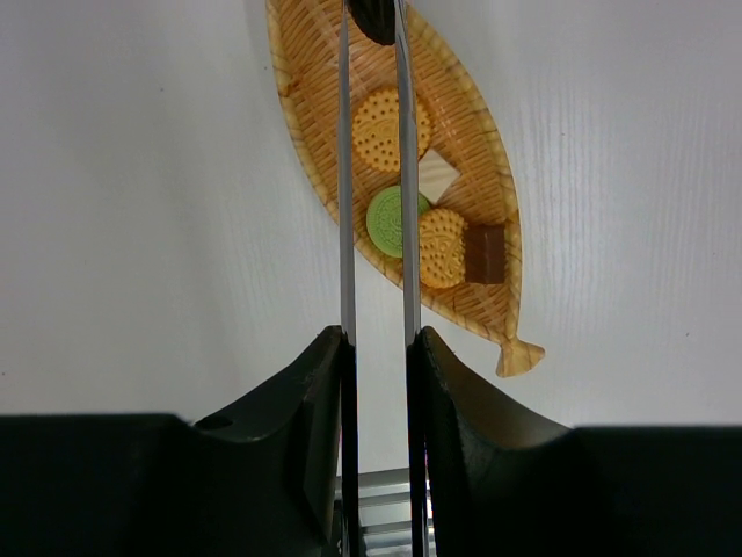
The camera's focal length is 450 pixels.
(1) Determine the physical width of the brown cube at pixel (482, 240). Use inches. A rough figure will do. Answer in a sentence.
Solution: To grasp the brown cube at pixel (482, 240), the gripper must open about 1in.
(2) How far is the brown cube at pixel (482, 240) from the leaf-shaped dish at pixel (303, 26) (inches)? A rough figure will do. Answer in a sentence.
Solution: The straight-line distance between the brown cube at pixel (482, 240) and the leaf-shaped dish at pixel (303, 26) is 6in.
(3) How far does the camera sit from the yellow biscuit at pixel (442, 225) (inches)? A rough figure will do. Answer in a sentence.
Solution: The photo places the yellow biscuit at pixel (442, 225) at a depth of 11in.
